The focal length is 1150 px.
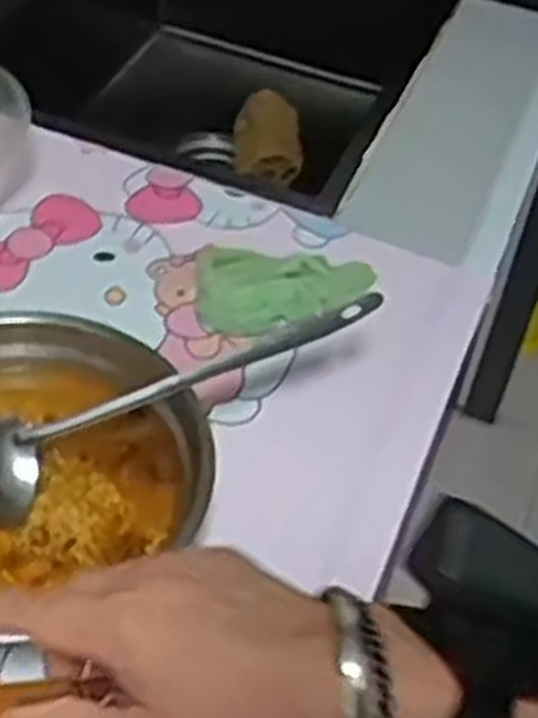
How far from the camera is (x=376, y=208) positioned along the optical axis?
1.509 m

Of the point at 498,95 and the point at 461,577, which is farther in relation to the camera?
the point at 498,95

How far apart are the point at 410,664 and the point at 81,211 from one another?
0.529 metres

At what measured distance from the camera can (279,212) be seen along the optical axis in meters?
0.862

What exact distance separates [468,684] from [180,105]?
3.631 feet

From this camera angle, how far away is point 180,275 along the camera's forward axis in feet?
2.641

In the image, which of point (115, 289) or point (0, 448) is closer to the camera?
point (0, 448)

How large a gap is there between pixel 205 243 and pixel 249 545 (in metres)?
0.230

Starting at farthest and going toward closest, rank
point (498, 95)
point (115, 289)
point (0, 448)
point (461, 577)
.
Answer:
point (498, 95) > point (115, 289) > point (0, 448) > point (461, 577)

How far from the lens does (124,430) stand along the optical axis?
67.3cm

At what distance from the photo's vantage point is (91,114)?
4.643 ft

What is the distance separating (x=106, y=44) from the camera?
53.16 inches

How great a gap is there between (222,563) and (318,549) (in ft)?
1.562

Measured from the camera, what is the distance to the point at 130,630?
36.9 cm

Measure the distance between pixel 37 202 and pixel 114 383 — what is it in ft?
0.713

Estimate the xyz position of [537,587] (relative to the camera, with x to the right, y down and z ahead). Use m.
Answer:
(0.083, 0.070, 0.373)

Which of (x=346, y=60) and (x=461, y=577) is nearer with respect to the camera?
(x=461, y=577)

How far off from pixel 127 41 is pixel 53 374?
76.2 cm

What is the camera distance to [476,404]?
71.51 inches

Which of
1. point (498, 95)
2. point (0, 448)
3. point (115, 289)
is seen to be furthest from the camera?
point (498, 95)

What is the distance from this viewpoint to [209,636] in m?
0.366

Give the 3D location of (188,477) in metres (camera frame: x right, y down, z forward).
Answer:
(-0.045, 0.065, 0.644)

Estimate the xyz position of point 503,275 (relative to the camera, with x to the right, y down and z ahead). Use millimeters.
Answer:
(318, -117, 1587)
